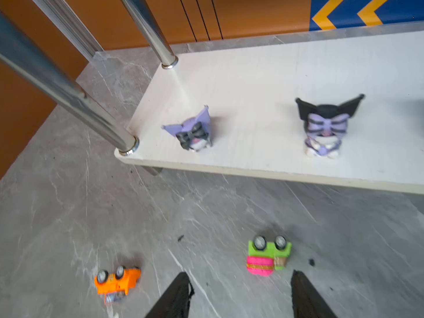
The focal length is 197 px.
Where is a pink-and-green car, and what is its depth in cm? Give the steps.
Position in the image: (267, 256)
Edge pixels: (247, 253), (288, 257)
Apparent size = √((288 − 247)² + (257 − 253)²) = 41 px
Physical size ≈ 4.3 cm
Depth = focal length × physical size / apparent size = 197 × 4.3 / 41 = 20.7 cm
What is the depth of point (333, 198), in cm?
24.2
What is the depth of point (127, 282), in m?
0.23
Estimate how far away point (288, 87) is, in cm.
25.1
